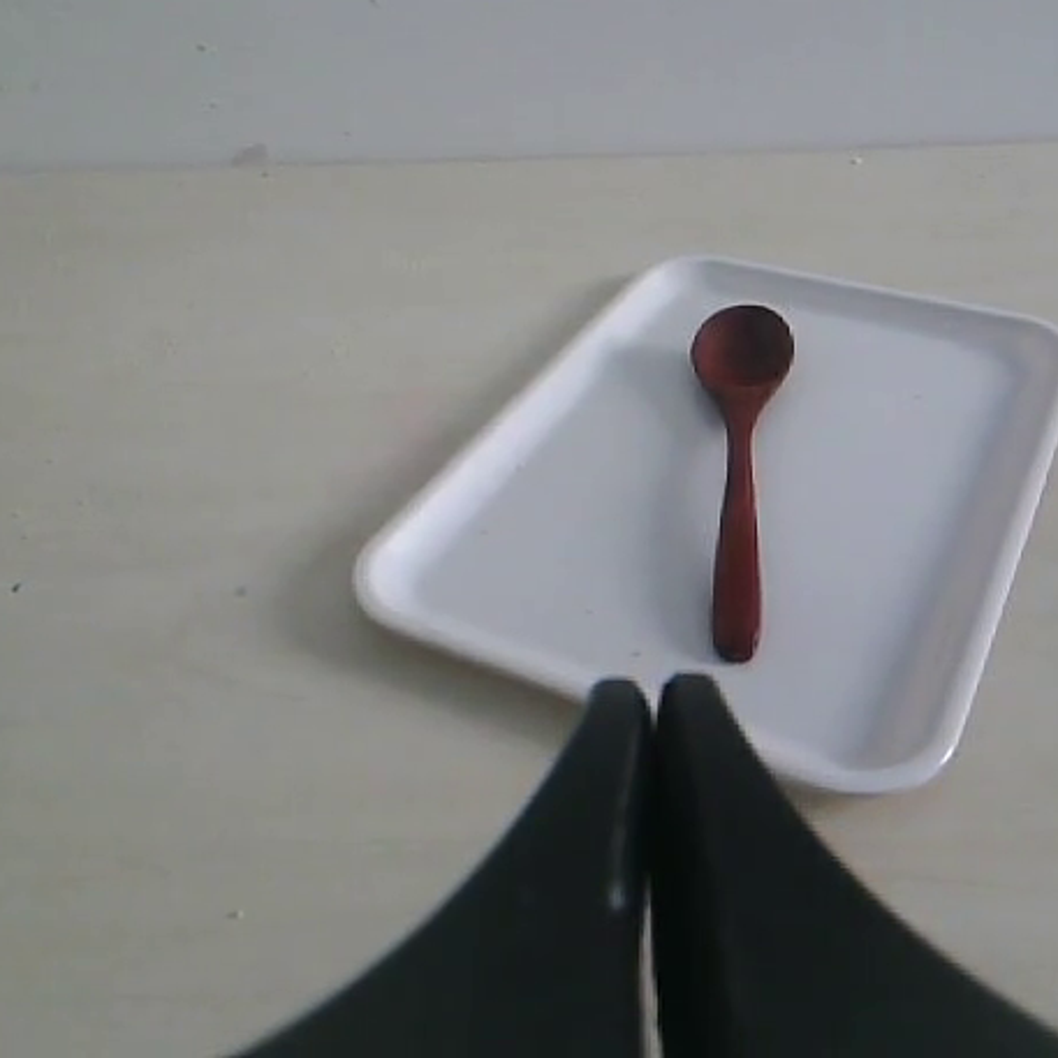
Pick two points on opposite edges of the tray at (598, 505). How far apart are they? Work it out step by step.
Physical size ≈ 19.9 cm
Edges: (499, 412), (1013, 582)
Size in the image = sqrt((1013 - 499)^2 + (582 - 412)^2) = 541 px
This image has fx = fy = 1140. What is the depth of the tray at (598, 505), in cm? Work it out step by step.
Depth = focal length * physical size / size in the image = 1140 * 19.9 / 541 = 41.9 cm
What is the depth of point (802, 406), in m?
0.454
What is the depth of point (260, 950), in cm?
27.9
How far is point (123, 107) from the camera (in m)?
0.637
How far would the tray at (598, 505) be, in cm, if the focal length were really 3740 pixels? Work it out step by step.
Depth = focal length * physical size / size in the image = 3740 * 19.9 / 541 = 137.6 cm
